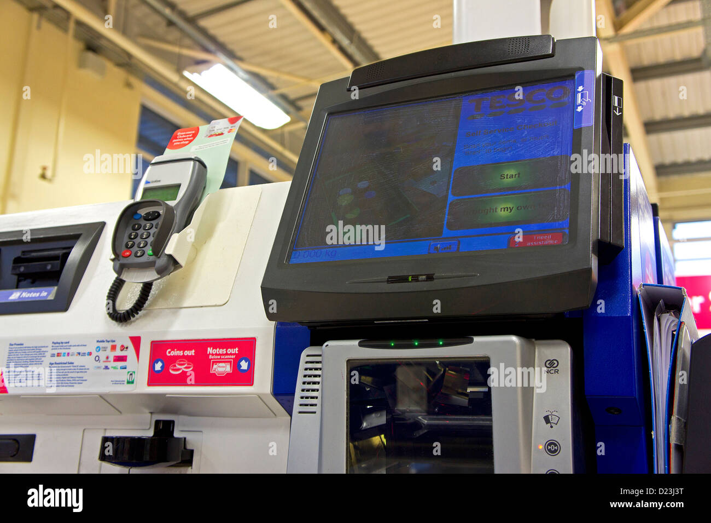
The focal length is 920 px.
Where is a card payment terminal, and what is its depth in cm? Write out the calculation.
Location: (153, 227)
Opposite edges: (113, 320), (185, 156)
Size in the image = sqrt((185 - 113)^2 + (320 - 156)^2) = 179 px
True size ≈ 24.8 cm
Depth = focal length * true size / size in the image = 920 * 24.8 / 179 = 127.5 cm
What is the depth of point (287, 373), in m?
1.160
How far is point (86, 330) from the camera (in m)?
1.310
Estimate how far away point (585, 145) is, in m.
1.010
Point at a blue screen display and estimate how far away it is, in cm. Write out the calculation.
Location: (446, 176)
Opposite edges: (298, 218), (590, 122)
Size in the image = sqrt((590 - 298)^2 + (218 - 122)^2) = 307 px
True size ≈ 36.0 cm
Depth = focal length * true size / size in the image = 920 * 36.0 / 307 = 107.9 cm
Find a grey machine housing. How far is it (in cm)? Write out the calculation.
Location: (506, 402)
Opposite edges: (295, 402), (570, 402)
Size in the image = 570 - 295 = 275 px
True size ≈ 29.1 cm
Depth = focal length * true size / size in the image = 920 * 29.1 / 275 = 97.4 cm
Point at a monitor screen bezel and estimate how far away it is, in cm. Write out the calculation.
Location: (458, 270)
Opposite edges: (264, 304), (600, 145)
Size in the image = sqrt((600 - 264)^2 + (304 - 145)^2) = 372 px
True size ≈ 41.1 cm
Depth = focal length * true size / size in the image = 920 * 41.1 / 372 = 101.6 cm
